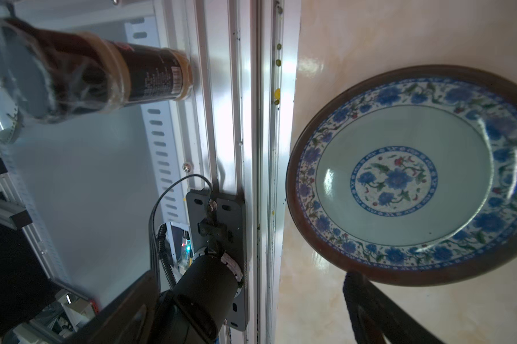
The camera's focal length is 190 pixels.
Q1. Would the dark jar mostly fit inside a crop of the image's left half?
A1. yes

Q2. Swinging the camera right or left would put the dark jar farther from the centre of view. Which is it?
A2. right

